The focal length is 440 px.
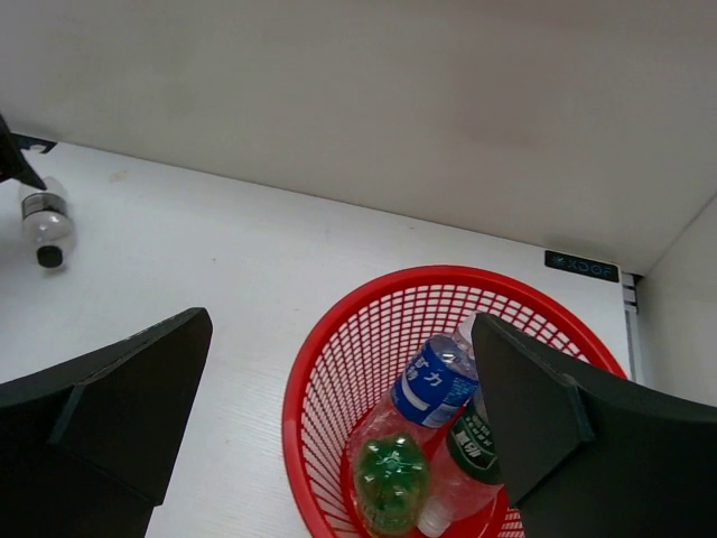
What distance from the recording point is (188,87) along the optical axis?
2.066 feet

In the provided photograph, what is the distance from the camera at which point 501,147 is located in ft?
1.904

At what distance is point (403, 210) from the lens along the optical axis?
713 mm

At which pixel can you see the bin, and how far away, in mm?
[297, 392], 308 mm

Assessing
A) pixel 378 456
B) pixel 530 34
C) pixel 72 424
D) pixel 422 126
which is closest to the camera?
pixel 72 424

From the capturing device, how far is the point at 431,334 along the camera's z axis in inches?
17.15

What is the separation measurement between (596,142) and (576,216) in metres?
0.125

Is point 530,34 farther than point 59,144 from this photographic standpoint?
No

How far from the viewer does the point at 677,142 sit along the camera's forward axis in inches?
20.47

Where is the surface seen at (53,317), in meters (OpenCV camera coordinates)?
(-0.416, 0.057, 0.590)

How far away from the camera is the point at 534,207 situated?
0.643 m

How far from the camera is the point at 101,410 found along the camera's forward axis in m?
0.089

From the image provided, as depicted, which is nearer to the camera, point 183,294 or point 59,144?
point 183,294

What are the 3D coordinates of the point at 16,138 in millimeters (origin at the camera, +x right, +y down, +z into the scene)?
(-640, -256, 809)

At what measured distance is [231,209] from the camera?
71.6 cm

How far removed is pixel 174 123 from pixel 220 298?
11.84 inches

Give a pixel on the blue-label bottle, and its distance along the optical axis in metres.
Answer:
[436, 380], 0.376 metres

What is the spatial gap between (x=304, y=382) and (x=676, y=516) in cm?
27.3

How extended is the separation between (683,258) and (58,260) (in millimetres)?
873
